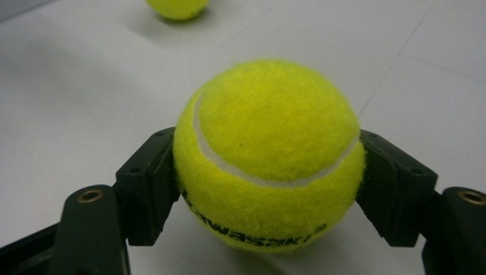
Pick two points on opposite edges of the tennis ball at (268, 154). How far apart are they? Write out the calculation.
True size ≈ 4.8 cm
Opposite edges: (217, 77), (321, 233)
Apparent size = √((321 - 217)² + (233 - 77)²) = 187 px
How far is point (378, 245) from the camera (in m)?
0.111
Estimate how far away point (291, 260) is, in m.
0.108
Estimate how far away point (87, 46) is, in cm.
21.2
